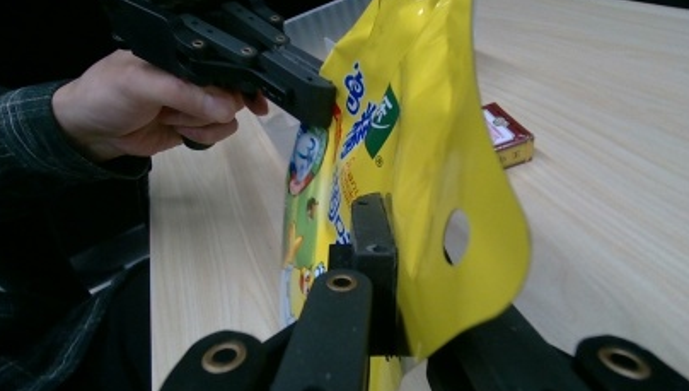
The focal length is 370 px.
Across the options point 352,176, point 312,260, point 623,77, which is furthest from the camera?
point 623,77

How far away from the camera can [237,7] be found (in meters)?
0.20

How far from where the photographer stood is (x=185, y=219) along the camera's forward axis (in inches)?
13.58

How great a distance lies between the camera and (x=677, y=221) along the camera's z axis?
0.731ft

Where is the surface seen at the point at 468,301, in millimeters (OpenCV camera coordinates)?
(20, 17, 60)

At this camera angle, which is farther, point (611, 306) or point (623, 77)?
point (623, 77)

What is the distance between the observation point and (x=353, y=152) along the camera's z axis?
0.438 feet

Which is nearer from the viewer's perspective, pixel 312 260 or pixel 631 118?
pixel 312 260

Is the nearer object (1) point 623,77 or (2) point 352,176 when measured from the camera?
(2) point 352,176

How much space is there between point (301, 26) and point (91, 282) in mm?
1223

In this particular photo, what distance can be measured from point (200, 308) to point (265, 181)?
0.439ft

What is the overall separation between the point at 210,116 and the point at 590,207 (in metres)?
0.25

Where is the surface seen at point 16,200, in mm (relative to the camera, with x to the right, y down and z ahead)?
(-256, 4, 287)

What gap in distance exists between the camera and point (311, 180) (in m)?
0.18

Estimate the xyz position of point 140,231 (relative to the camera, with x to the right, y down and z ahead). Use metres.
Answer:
(-0.654, 0.115, 1.187)

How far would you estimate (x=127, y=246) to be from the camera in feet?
3.95

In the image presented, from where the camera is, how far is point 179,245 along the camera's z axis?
1.053ft

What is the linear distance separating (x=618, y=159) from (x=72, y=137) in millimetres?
383

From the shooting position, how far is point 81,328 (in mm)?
353

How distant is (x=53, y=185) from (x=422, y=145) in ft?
1.03

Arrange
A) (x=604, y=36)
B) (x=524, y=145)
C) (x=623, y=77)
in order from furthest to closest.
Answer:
1. (x=604, y=36)
2. (x=623, y=77)
3. (x=524, y=145)

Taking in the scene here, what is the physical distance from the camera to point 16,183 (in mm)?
268

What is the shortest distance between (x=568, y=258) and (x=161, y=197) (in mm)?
364
